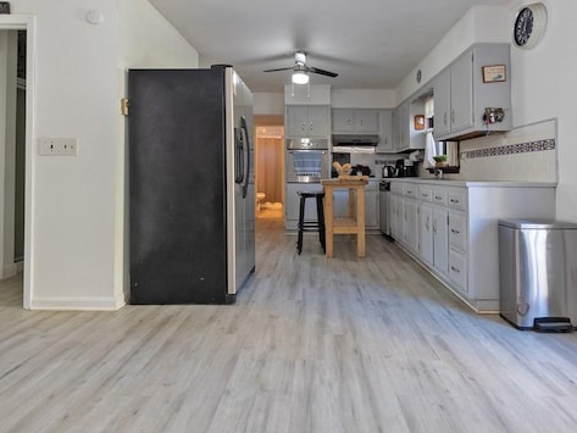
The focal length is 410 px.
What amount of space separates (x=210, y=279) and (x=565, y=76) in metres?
2.80

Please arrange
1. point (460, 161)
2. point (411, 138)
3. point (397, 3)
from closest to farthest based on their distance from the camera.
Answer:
point (397, 3)
point (460, 161)
point (411, 138)

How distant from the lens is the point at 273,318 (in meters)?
2.69

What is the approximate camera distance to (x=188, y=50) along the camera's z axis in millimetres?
4625

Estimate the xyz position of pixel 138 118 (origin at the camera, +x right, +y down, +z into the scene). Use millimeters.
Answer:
(-1114, -723, 2995)

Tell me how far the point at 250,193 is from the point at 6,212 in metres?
2.42

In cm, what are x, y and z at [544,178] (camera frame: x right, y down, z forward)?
(184, -27, 293)

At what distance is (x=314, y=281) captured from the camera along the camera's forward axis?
3713mm

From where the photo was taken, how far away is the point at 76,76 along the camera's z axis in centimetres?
289

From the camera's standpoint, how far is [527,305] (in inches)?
97.3

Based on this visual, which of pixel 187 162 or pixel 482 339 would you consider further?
pixel 187 162

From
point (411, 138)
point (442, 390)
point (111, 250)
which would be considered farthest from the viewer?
point (411, 138)

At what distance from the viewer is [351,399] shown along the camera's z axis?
165 centimetres

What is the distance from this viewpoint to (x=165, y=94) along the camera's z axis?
9.79 feet

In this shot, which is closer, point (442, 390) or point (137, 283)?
point (442, 390)

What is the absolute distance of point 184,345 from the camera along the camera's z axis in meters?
2.23

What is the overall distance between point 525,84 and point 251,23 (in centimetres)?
255

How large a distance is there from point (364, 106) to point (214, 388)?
249 inches

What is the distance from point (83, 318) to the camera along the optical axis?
2689 millimetres

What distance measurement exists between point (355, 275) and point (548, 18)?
254 centimetres

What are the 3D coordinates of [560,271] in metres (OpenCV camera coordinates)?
(1.66, 0.34, 2.49)

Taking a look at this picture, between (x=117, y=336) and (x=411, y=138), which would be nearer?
(x=117, y=336)

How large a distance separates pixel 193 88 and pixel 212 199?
32.6 inches
